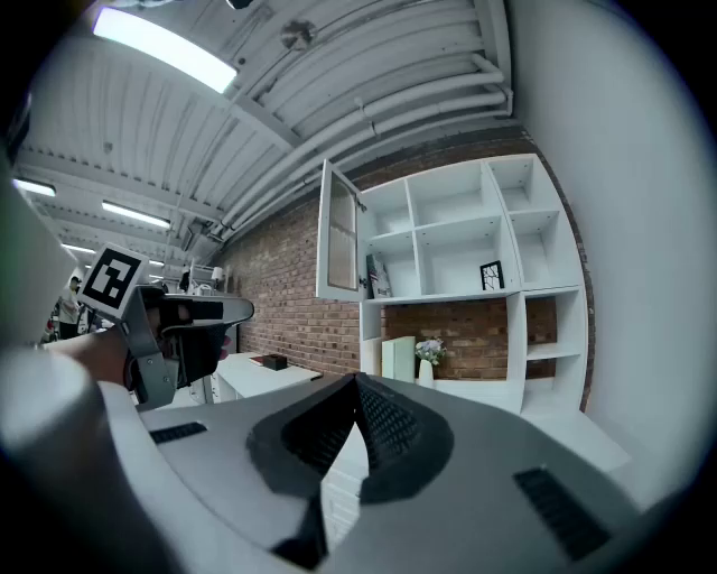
- Camera-to-point (401, 349) range in feet?
- 2.4 feet
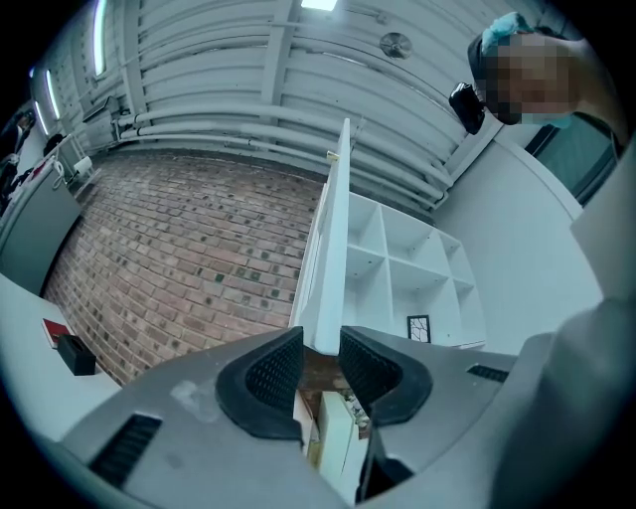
- Camera-to-door @ (333, 248) range in feet?
- 0.4 feet
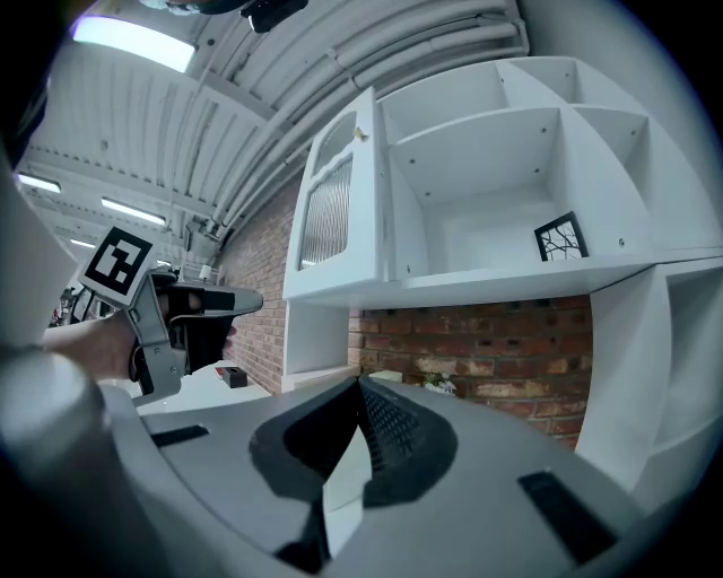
- Camera-to-point (504, 378) range in feet?
- 1.1 feet
